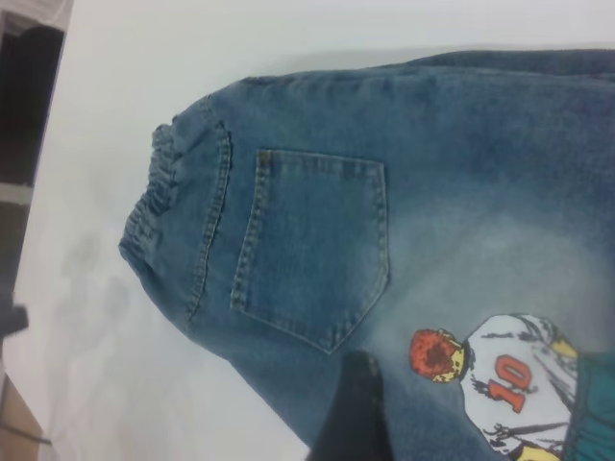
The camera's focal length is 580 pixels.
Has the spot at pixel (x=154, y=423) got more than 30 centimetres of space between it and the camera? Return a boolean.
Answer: true
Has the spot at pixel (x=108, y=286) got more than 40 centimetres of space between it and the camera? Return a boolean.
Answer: true
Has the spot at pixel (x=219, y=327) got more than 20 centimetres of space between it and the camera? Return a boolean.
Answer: true
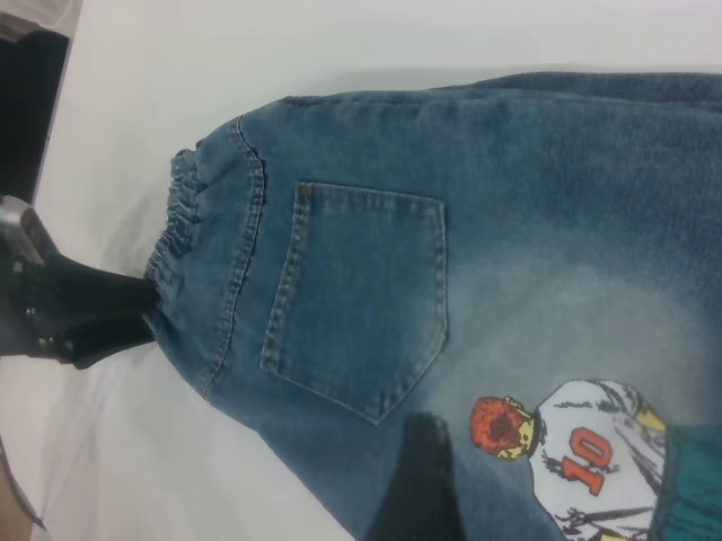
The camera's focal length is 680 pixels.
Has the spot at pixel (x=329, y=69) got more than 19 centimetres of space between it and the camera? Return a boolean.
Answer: true
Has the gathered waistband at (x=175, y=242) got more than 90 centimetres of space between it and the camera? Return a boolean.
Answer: false
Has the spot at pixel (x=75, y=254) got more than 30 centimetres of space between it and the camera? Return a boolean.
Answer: true
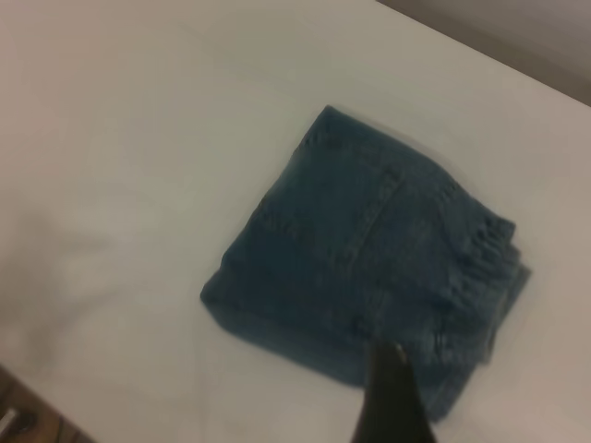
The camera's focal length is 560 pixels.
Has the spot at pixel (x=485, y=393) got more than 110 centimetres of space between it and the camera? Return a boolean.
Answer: false
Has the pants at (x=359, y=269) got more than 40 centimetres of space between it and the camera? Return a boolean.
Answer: true
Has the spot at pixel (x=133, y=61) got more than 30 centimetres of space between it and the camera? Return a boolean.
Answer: true
